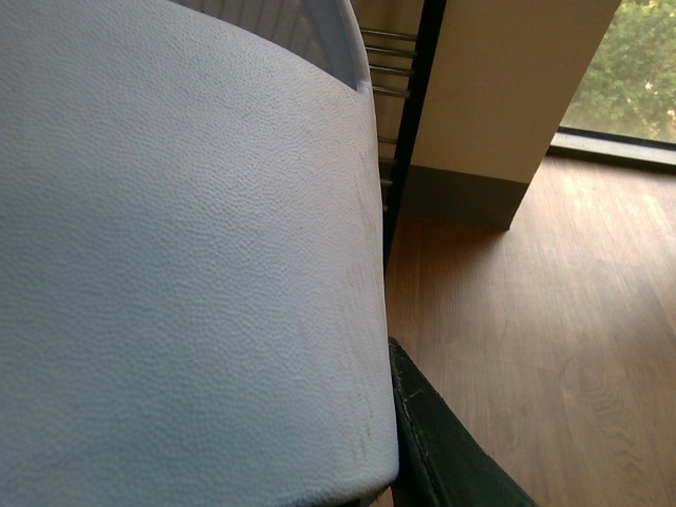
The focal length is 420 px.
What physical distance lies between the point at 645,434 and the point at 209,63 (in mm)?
751

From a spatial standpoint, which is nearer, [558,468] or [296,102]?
[296,102]

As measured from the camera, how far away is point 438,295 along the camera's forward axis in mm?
725

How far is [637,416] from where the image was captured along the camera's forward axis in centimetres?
60.8

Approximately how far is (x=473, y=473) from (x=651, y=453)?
697 millimetres

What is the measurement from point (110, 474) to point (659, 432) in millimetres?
762

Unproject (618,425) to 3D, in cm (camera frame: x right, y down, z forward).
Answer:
(40.1, 23.9, 59.6)

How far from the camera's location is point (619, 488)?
0.537 meters

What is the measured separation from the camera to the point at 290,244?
6.3cm

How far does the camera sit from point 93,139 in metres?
0.056

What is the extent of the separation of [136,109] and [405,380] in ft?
0.203

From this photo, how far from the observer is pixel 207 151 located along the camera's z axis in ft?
0.196

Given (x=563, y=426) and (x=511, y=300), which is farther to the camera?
(x=511, y=300)

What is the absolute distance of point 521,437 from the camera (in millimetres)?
570

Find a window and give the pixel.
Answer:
[623, 74]

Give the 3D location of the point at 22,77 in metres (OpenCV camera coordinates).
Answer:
(-0.042, -0.024, 0.055)

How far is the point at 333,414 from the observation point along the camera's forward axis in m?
0.062

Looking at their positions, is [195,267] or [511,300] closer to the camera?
[195,267]
